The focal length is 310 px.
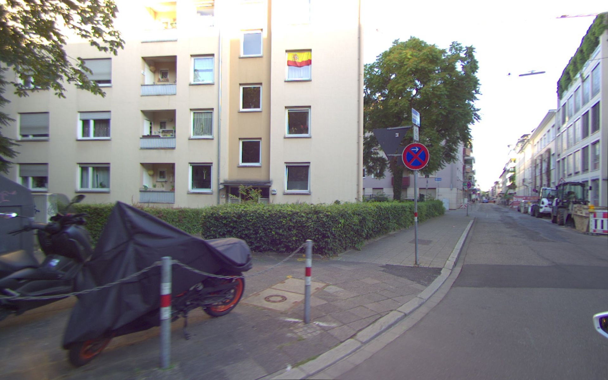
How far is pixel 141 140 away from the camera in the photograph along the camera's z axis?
16895 millimetres

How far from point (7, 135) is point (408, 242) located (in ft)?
63.6

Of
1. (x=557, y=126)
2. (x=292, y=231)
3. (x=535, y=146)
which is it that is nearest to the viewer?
(x=292, y=231)

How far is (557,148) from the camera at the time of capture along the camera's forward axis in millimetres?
39632

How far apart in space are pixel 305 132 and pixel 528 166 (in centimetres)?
6456

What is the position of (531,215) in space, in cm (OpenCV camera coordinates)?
(1862, 186, 2573)

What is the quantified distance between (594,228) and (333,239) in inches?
522

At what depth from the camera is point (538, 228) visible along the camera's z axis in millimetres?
15468

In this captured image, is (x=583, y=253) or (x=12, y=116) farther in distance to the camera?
(x=12, y=116)

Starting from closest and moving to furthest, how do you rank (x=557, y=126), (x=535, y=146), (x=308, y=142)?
(x=308, y=142), (x=557, y=126), (x=535, y=146)

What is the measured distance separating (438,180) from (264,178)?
105 ft

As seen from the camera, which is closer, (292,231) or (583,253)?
(292,231)

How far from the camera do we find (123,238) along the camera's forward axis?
2.80 metres

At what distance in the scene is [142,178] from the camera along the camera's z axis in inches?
683

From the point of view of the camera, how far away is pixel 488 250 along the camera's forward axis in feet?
30.4

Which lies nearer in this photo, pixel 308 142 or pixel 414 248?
pixel 414 248

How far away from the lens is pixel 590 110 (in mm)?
28331

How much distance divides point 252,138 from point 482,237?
11595mm

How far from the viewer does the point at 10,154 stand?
1572 cm

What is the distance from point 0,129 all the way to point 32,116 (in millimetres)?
2109

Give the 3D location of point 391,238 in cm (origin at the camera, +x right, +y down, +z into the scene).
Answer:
(294, 153, 1073)

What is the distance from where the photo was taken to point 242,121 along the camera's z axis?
16485mm

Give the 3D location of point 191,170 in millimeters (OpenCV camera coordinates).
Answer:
(-6678, -1202, 18128)
